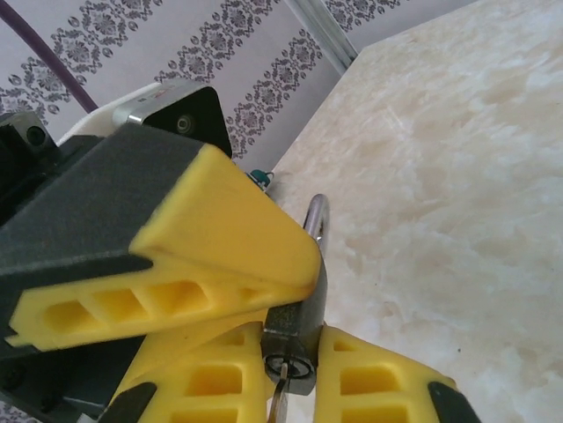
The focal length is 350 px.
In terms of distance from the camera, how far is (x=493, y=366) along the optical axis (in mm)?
197

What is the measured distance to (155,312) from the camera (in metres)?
0.070

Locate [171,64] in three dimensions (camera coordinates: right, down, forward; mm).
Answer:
(-187, -255, 585)

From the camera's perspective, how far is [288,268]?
7.4 centimetres

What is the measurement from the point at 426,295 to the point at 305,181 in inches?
10.89

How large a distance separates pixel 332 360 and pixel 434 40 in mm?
547

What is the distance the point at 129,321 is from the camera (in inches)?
2.83

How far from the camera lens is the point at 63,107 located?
20.38 inches

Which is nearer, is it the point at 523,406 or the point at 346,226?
the point at 523,406

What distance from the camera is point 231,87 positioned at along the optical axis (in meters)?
0.640

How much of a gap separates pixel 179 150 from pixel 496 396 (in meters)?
0.212

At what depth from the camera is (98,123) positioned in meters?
0.138

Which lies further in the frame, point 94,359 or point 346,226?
point 346,226

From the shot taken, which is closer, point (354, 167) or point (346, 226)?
point (346, 226)

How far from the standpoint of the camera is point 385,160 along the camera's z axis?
395 mm

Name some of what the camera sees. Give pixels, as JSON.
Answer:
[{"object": "key", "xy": [280, 401]}]

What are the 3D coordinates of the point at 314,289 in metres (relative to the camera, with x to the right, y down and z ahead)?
(0.007, 0.017, 0.079)

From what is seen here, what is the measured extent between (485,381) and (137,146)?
0.219 metres
